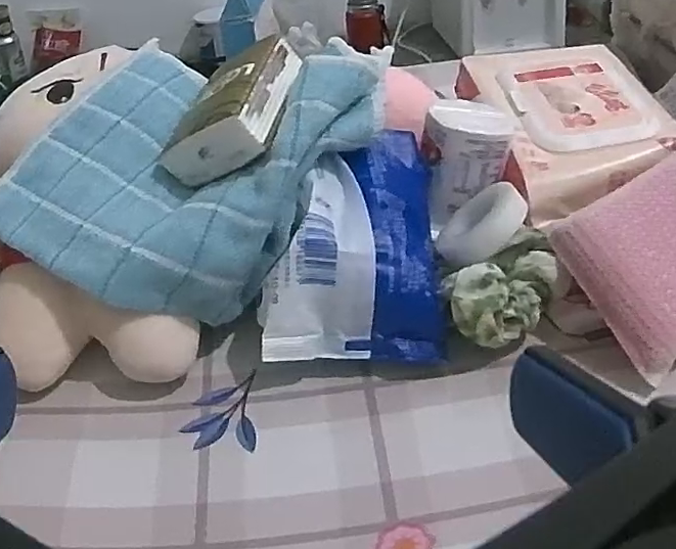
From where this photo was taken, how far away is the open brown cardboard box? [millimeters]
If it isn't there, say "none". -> none
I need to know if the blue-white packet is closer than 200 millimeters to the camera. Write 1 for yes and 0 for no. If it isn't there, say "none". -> 0
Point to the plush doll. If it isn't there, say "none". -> (94, 318)
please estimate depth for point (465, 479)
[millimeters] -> Estimated at 301 millimeters.
